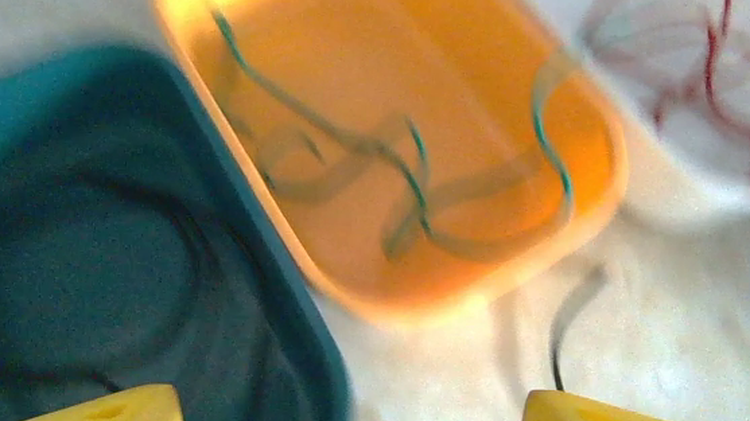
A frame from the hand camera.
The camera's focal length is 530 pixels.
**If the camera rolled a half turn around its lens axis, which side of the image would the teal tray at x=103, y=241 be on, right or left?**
right

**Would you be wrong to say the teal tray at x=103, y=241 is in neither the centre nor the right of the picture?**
no

